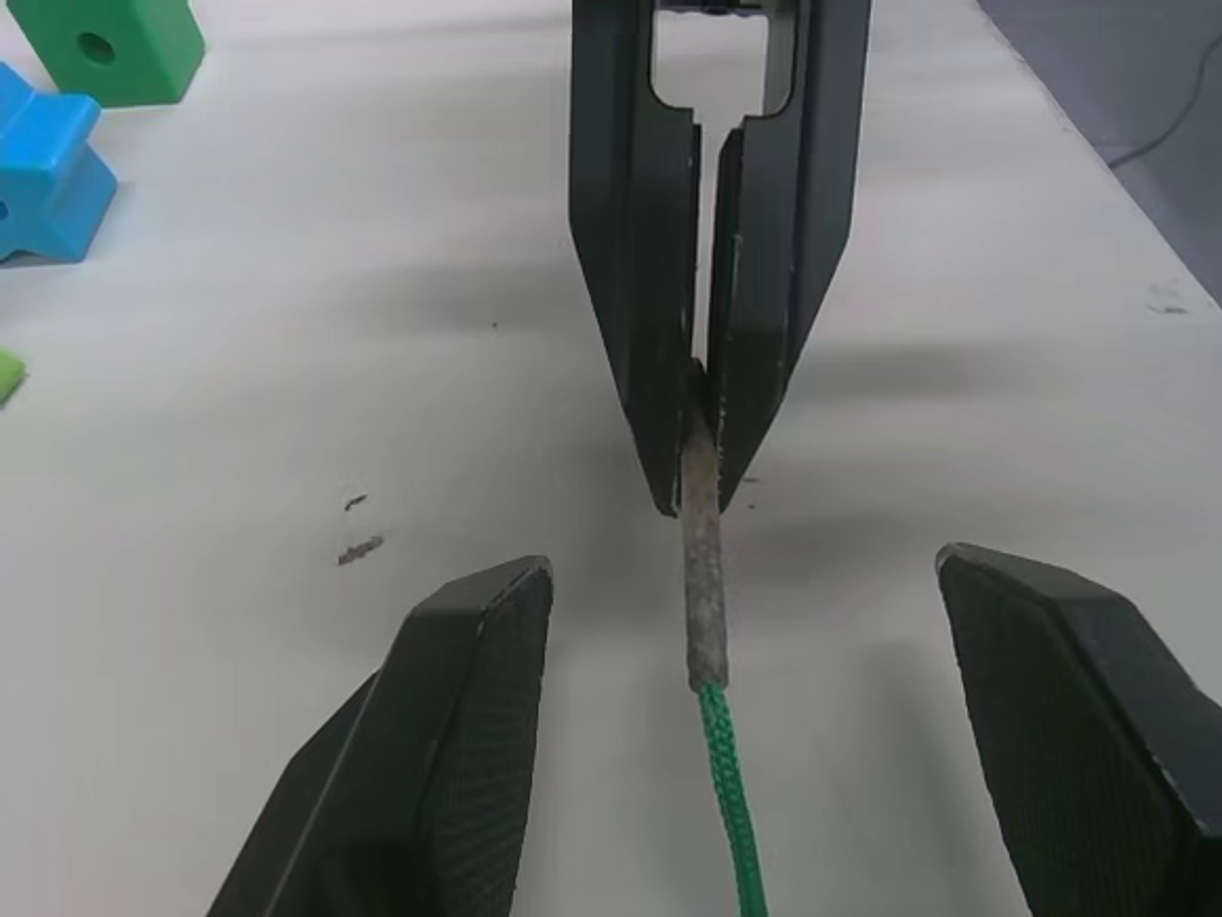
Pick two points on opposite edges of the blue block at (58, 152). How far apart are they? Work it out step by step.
Actual size ≈ 3.3 cm
Endpoints: (58, 95), (58, 259)
Size in the image = 259 - 95 = 164 px
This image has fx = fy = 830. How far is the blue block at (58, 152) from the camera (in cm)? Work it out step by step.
Depth = focal length * actual size / size in the image = 830 * 3.3 / 164 = 16.7 cm
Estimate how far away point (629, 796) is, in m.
0.107
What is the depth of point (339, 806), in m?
0.059
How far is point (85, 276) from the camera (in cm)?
17.2
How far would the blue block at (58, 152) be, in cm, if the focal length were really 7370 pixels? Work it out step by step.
Depth = focal length * actual size / size in the image = 7370 * 3.3 / 164 = 148.3 cm
